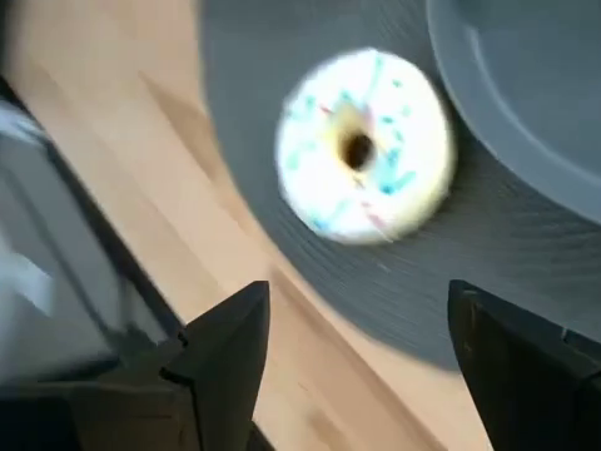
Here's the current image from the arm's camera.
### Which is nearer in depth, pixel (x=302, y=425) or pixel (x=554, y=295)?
pixel (x=554, y=295)

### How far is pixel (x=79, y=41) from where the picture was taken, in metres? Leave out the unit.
0.365

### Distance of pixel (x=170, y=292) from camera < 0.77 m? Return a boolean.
true

